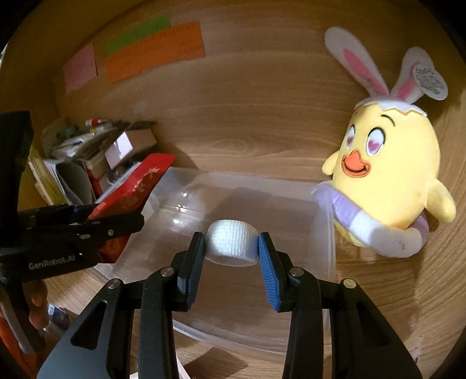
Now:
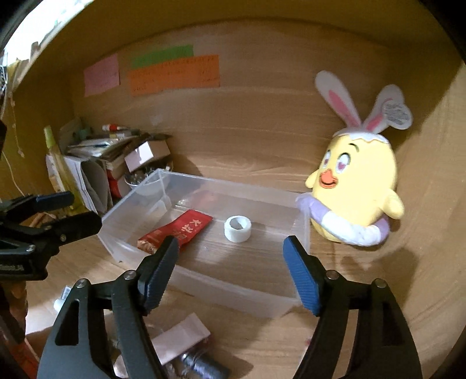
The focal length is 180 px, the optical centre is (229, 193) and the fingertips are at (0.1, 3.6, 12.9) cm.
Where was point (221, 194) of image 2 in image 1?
[219, 187]
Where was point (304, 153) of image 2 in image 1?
[317, 131]
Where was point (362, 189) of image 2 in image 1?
[403, 179]
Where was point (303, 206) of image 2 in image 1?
[323, 202]
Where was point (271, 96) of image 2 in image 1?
[270, 60]
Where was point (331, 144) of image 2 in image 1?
[354, 117]
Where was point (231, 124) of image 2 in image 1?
[224, 100]
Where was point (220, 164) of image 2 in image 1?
[216, 150]
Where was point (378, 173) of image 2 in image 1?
[420, 156]
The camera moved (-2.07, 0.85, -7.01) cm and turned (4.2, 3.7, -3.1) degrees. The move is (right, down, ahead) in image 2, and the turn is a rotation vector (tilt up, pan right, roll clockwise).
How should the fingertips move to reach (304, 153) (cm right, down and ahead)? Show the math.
Same point in image 1: (317, 131)
Lens distortion: too large to triangulate
Depth by eye ~ 32.4 cm
Right of the camera ~ 14.5 cm
Down from the camera ~ -7.8 cm
Offset = (right, down, depth) - fingertips = (14.5, -7.8, 32.4) - (0.1, 3.6, 12.9) = (14.4, -11.4, 19.5) cm
Would the fingertips close on that exact spot? no
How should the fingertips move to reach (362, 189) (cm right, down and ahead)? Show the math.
Same point in image 1: (403, 179)
Lens distortion: too large to triangulate
Depth by eye ~ 18.2 cm
Right of the camera ~ 16.7 cm
Down from the camera ~ -0.5 cm
Offset = (right, down, depth) - fingertips = (16.7, -0.5, 18.2) - (0.1, 3.6, 12.9) = (16.6, -4.1, 5.3) cm
Would the fingertips close on that exact spot? no
